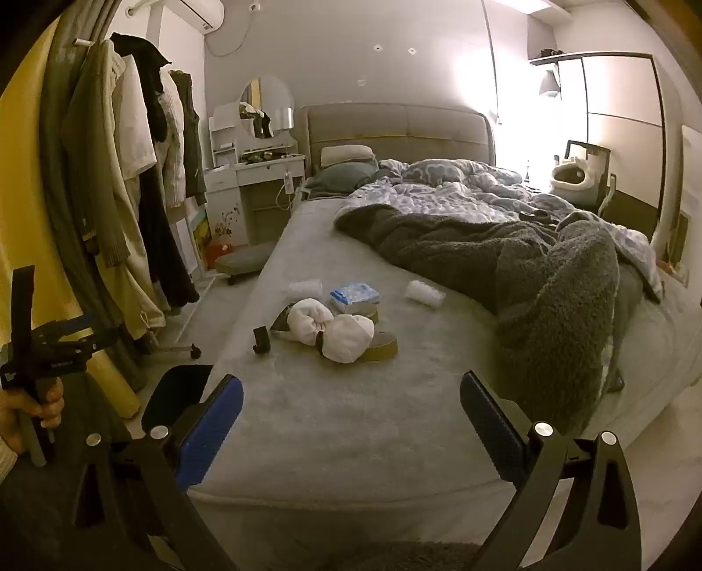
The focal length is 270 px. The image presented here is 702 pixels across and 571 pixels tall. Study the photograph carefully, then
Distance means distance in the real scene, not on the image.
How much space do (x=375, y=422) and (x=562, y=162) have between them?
7.444ft

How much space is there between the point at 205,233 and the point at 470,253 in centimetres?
181.6

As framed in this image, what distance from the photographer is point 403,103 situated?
1687 millimetres

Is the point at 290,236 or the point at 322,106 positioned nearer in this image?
the point at 290,236

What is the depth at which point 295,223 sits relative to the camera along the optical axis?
0.956m

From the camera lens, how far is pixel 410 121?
1.666 meters

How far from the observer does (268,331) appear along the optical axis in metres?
0.404

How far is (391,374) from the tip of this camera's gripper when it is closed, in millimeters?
200

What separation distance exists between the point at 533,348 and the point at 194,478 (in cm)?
27.9

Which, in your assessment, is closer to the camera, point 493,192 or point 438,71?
point 493,192

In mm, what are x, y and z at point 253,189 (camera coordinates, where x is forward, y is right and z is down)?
(1793, -720, -780)

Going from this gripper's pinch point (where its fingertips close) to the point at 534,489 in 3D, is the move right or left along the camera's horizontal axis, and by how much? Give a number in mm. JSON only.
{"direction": "right", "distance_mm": 43}

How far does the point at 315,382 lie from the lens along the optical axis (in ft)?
1.016

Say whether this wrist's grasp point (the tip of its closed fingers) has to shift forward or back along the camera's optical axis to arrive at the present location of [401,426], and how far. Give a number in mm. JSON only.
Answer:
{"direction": "forward", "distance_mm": 121}

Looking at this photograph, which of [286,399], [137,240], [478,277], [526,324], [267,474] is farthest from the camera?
[137,240]

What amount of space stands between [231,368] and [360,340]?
188 mm

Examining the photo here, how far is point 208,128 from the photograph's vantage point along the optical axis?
1.609m

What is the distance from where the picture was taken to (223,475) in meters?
0.201

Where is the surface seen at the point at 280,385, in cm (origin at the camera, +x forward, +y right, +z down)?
(30.8, -8.6, 10.9)

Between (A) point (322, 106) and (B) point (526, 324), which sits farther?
(A) point (322, 106)

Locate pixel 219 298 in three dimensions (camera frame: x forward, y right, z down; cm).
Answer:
(136.5, -72.7, 1.8)

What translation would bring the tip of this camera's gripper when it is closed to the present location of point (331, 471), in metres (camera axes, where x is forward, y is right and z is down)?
(0.082, -0.020, 0.126)

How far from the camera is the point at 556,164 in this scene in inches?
59.61

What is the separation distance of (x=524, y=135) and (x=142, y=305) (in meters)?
2.904

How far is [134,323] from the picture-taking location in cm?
65.6

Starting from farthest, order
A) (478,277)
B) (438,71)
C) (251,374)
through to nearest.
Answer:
(438,71) > (478,277) > (251,374)

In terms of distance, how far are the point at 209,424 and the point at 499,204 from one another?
134.2 cm
